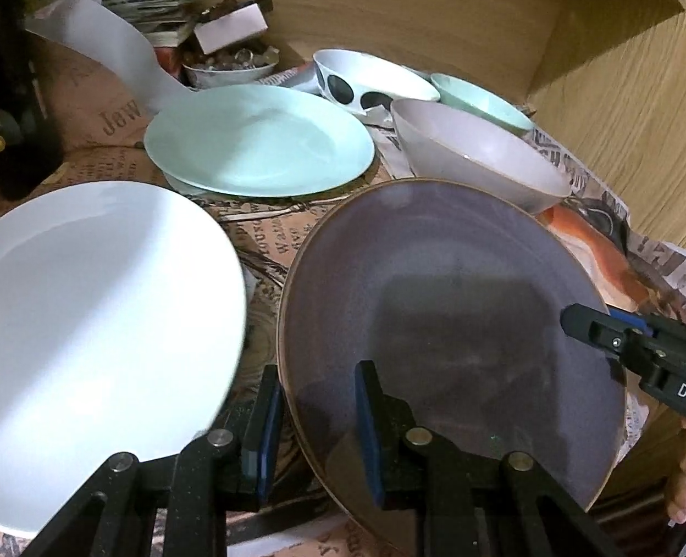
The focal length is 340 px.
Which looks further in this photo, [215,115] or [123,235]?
[215,115]

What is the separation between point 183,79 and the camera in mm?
272

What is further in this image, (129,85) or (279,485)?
(129,85)

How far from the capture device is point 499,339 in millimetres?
167

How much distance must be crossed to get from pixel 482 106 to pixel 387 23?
172 millimetres

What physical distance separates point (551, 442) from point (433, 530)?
13.2 centimetres

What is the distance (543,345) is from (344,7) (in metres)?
0.416

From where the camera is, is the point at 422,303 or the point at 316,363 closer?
the point at 316,363

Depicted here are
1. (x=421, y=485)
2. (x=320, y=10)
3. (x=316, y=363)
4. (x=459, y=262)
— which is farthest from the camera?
(x=320, y=10)

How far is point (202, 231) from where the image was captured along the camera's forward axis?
15.5cm

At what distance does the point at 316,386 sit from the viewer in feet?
0.389

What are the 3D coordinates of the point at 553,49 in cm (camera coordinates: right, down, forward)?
(33.7, -35.8, 35.8)

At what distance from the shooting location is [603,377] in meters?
0.144

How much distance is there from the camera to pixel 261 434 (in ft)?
0.255

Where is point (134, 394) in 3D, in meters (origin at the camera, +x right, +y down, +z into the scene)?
(-0.084, 0.047, 0.112)

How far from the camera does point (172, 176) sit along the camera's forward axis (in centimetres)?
18.4

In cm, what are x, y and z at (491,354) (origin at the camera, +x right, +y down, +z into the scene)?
(7.8, 3.9, 16.1)

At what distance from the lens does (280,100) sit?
29.7 cm

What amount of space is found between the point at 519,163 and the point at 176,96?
327 millimetres

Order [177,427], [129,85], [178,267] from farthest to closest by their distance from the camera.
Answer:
[129,85] > [178,267] > [177,427]

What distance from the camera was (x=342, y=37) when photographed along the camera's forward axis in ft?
1.151

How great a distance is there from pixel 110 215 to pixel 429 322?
18.5 centimetres

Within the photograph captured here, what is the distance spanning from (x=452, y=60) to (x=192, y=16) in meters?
0.351
